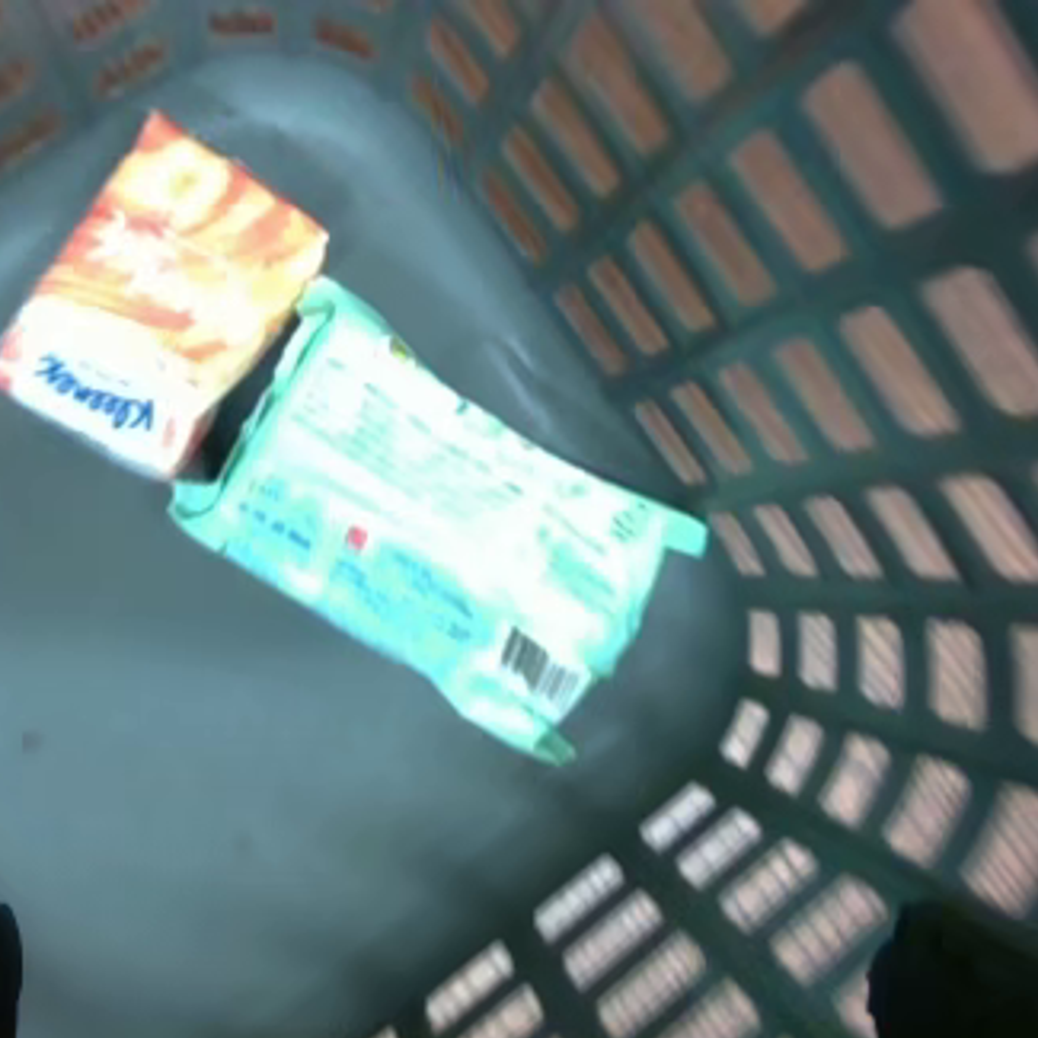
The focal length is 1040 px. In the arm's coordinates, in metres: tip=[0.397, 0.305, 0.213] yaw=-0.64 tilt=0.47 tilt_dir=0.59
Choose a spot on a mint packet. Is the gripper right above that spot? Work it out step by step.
Mint packet: at (477, 557)
Going straight down, the gripper lands at: (314, 687)
Error right in the picture ≈ 0.040 m
Error up in the picture ≈ 0.036 m
Picture right, in the arm's axes = (cos(yaw), sin(yaw)) = (cos(-0.64), sin(-0.64)) = (0.802, -0.597)
Picture up, in the arm's axes = (-sin(yaw), cos(yaw)) = (0.597, 0.802)
Move = error right * picture right + error up * picture up = 0.040 * (0.802, -0.597) + 0.036 * (0.597, 0.802) = (0.054, 0.005) m
Goal = tip + move = (0.397, 0.305) + (0.054, 0.005) = (0.451, 0.310) m
Length of the move = sqrt(0.054^2 + 0.005^2) = 0.054 m
Lined up (within 0.02 m)? 0.054 >= 0.02, so no
